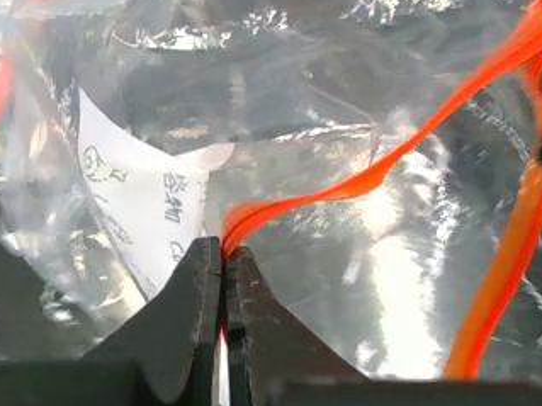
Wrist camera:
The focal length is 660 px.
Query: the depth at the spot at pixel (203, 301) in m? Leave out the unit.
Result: 0.109
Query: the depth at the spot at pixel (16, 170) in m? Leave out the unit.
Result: 0.357
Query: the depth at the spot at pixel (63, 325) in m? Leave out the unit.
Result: 0.364
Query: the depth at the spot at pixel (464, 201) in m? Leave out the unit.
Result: 0.357
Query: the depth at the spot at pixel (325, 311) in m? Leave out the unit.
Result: 0.362
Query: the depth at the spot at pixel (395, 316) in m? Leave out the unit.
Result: 0.362
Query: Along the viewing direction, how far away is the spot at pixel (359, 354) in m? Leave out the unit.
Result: 0.363
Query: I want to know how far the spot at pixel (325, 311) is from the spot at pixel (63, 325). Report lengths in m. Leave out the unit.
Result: 0.144
